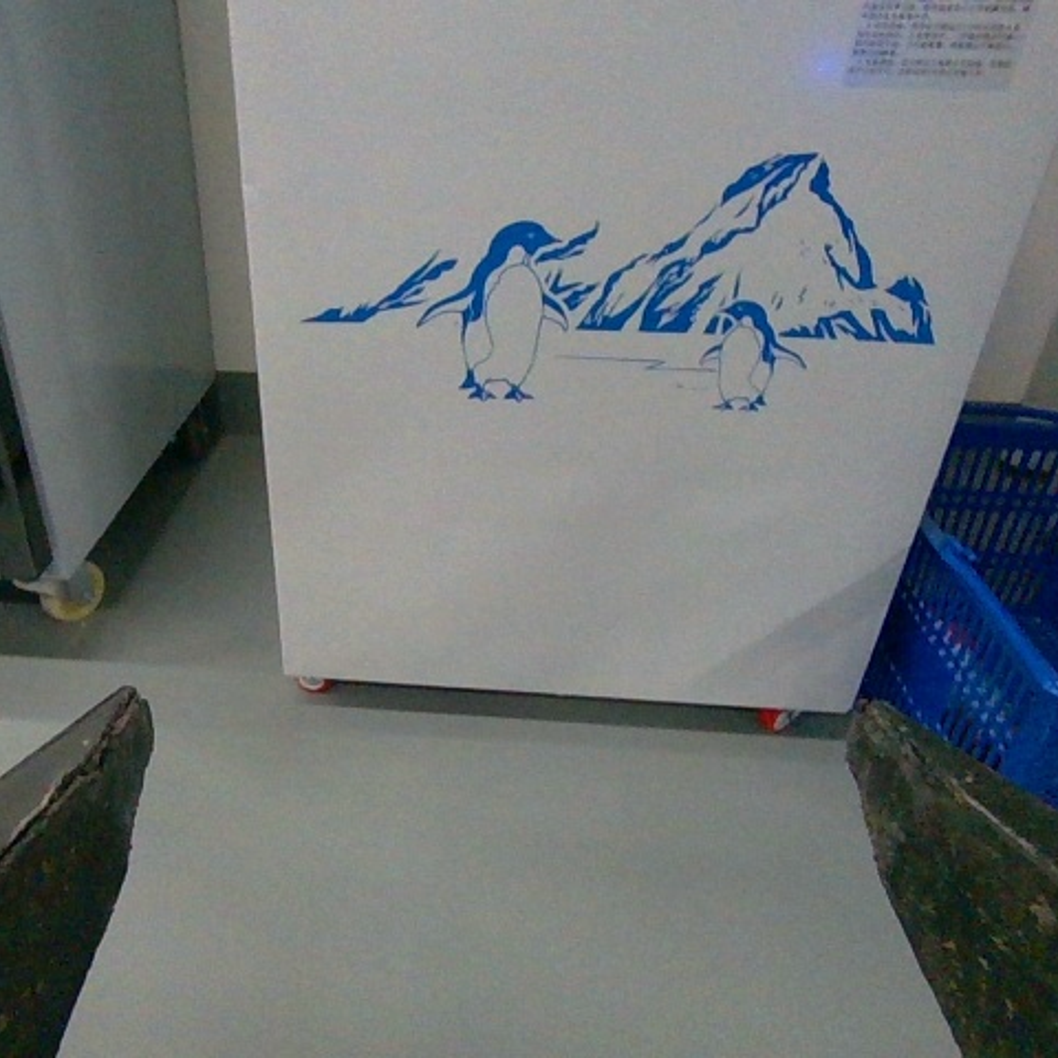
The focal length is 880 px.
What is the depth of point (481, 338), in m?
0.61
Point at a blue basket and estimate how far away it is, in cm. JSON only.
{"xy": [1001, 649], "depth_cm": 62.0}
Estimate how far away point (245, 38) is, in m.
0.54
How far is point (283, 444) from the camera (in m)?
0.67
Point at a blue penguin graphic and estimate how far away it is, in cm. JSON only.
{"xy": [746, 353], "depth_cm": 59.8}
